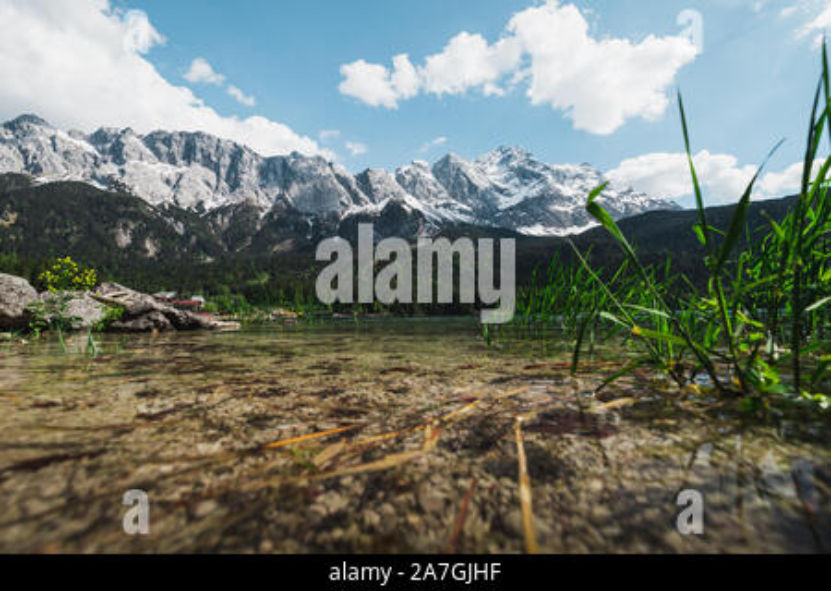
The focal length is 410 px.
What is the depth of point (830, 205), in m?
0.84
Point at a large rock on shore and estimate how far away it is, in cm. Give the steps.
Pixel: (148, 311)
Endpoints: (93, 296), (218, 327)
Size in pixels = √((218 − 93)² + (327 − 296)²) = 129 px
Actual size ≈ 110.0 cm
Distance = focal length × actual size ÷ size in pixels = 410 × 110.0 ÷ 129 = 349.6 cm
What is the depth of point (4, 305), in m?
2.63
